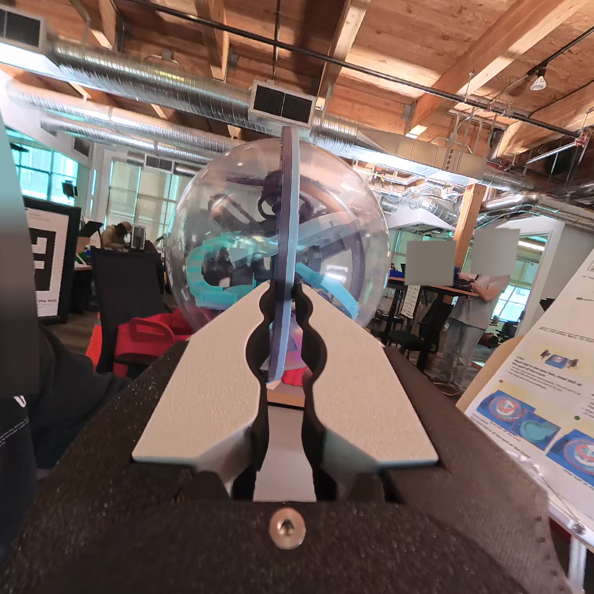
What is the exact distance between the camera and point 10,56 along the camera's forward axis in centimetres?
319.9

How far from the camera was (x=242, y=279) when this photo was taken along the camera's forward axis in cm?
15.6

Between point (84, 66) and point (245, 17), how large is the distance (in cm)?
173.1

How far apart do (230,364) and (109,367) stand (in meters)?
1.325

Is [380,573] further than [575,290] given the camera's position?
No

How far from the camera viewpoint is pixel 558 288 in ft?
14.922

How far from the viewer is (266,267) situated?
153 millimetres

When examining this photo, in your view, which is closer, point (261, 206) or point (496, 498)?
point (496, 498)

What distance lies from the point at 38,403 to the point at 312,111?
376.6 centimetres

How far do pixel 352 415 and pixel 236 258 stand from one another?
10.6 centimetres

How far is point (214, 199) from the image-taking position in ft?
0.531

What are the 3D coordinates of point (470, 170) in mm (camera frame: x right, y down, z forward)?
(2113, -1544, 3939)

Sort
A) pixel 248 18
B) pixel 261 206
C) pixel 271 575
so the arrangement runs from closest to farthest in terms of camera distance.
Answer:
1. pixel 271 575
2. pixel 261 206
3. pixel 248 18

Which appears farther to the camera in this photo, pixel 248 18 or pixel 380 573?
pixel 248 18

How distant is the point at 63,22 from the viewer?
3.645m

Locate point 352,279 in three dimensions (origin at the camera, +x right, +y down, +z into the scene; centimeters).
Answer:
(2.9, -0.9, 16.6)

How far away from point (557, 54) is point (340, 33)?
6.340 ft

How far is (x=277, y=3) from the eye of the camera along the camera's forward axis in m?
2.854

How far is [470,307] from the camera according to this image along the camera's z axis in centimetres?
364.8

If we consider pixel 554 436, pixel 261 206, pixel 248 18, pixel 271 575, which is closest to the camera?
pixel 271 575

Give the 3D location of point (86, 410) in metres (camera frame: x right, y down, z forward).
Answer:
(-0.303, 0.164, 0.427)

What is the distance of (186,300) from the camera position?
0.166m

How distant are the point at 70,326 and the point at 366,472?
4.086 metres
